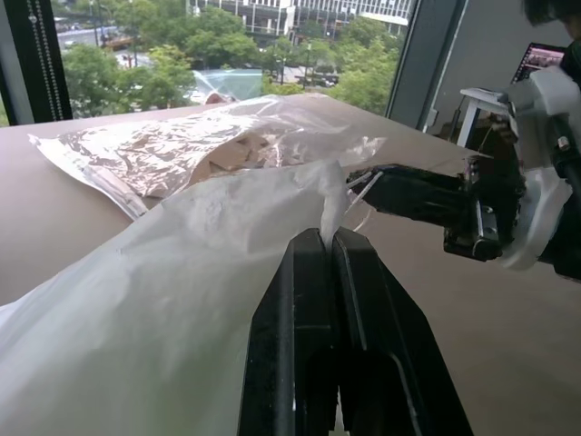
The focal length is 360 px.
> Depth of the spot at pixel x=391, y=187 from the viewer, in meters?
0.214
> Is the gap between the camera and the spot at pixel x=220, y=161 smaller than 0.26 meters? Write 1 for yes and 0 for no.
0
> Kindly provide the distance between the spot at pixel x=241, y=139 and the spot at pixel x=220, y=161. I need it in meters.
0.064
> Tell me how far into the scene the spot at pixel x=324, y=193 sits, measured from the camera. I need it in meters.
0.107
